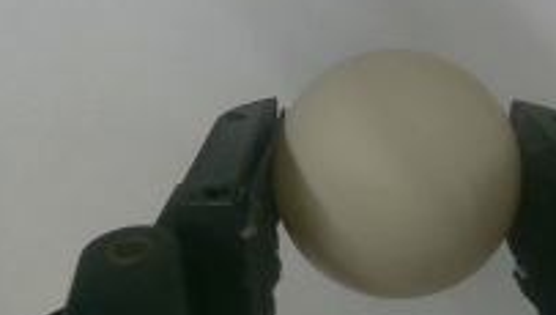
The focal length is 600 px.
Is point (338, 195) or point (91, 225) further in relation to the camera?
point (91, 225)

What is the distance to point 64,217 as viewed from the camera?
0.776ft

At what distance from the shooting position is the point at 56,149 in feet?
0.783

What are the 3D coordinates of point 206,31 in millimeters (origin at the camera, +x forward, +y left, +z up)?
(241, 28, 51)

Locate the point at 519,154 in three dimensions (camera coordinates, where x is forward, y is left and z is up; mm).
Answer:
(92, -38, 0)

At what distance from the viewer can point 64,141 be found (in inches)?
9.40

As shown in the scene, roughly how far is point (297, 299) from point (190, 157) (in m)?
0.068

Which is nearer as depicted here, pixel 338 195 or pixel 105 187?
pixel 338 195

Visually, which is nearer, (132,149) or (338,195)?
(338,195)

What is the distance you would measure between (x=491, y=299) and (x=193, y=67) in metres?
0.149

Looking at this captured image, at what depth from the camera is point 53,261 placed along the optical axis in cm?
23.5

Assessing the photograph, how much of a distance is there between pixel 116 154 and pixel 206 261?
0.169 m

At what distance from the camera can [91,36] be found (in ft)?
0.793

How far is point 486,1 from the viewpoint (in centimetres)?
23.8

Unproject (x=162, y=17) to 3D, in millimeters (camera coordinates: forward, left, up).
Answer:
(241, 46, 56)

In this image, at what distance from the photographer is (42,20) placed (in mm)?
243

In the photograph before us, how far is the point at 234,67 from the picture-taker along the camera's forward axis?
0.239 meters

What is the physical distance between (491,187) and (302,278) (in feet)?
0.499

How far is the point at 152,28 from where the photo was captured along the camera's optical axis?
0.792ft

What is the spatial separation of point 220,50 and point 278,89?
0.091ft

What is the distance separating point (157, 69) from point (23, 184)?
67mm
